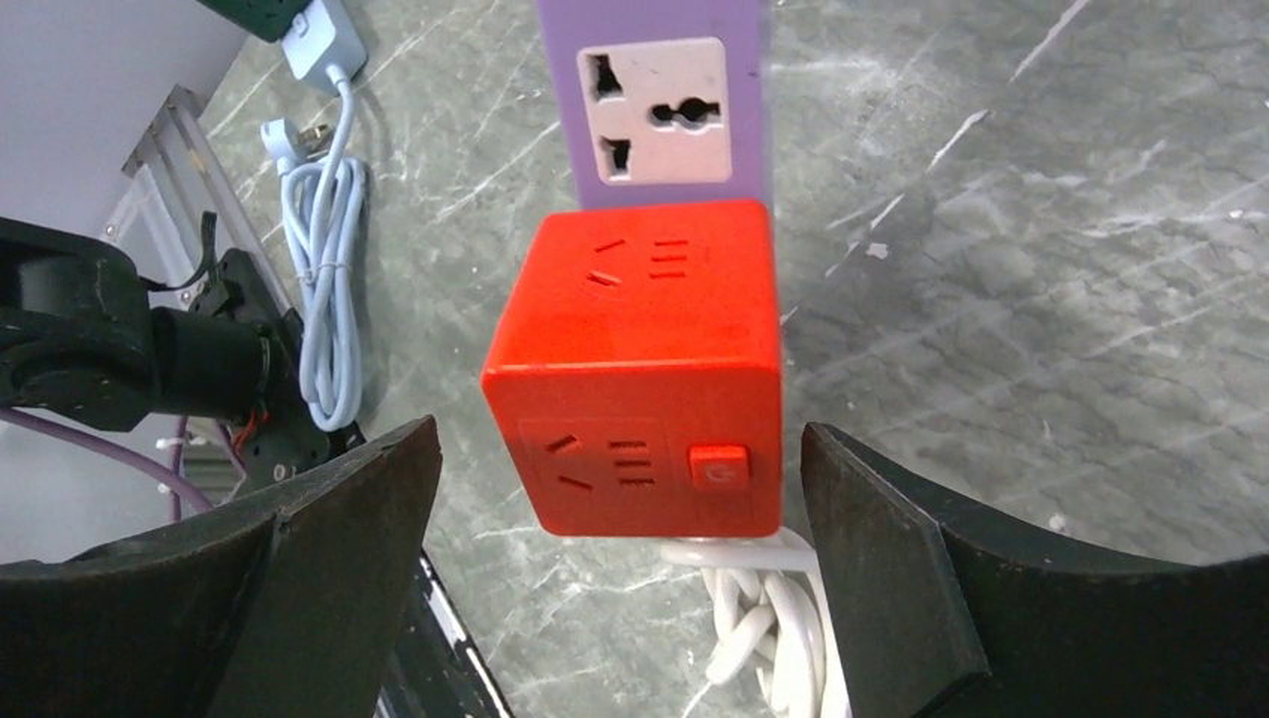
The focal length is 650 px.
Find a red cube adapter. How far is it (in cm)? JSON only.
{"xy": [632, 365], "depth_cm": 12.0}
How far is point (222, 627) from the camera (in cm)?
7.4
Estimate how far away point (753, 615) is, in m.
0.226
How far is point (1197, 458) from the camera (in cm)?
19.3
